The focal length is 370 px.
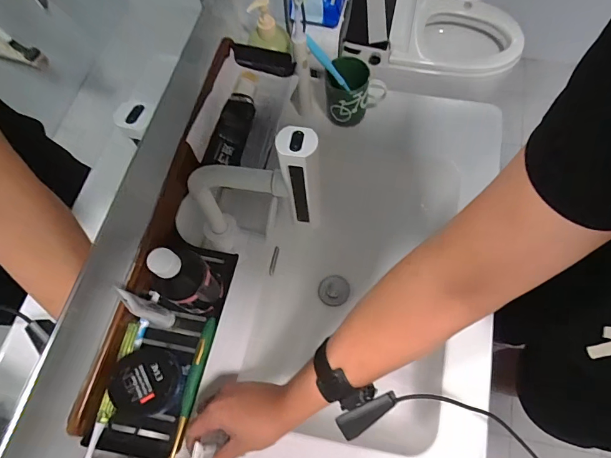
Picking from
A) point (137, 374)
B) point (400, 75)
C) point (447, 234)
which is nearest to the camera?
point (447, 234)

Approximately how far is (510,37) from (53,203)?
163.3 centimetres

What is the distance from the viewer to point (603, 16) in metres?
1.44

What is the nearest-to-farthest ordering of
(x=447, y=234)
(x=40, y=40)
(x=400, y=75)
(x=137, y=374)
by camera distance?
(x=447, y=234) < (x=137, y=374) < (x=400, y=75) < (x=40, y=40)

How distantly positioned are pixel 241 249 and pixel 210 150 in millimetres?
151

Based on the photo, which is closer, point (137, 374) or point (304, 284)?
point (137, 374)

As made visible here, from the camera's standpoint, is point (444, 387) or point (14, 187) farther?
point (444, 387)

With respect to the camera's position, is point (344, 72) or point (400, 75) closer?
point (344, 72)

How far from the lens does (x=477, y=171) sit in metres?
0.70

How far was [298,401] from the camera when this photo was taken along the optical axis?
16.46 inches

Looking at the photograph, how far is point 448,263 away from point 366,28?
119.8 centimetres

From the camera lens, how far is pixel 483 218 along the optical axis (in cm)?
29.3

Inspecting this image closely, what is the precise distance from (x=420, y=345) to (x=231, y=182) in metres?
0.27

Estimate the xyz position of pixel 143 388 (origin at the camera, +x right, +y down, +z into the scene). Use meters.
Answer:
(-0.174, 0.174, 0.408)

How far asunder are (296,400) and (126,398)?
18.2 centimetres

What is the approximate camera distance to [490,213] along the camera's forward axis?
11.37 inches

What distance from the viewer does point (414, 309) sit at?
338mm

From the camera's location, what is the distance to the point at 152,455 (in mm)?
421

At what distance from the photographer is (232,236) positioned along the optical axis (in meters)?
0.56

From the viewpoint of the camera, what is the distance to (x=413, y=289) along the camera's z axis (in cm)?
33.4

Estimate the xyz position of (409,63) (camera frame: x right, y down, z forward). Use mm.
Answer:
(372, -576, 1325)

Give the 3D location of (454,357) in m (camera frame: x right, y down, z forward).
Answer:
(0.226, 0.195, 0.526)

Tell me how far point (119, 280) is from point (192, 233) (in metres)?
0.14
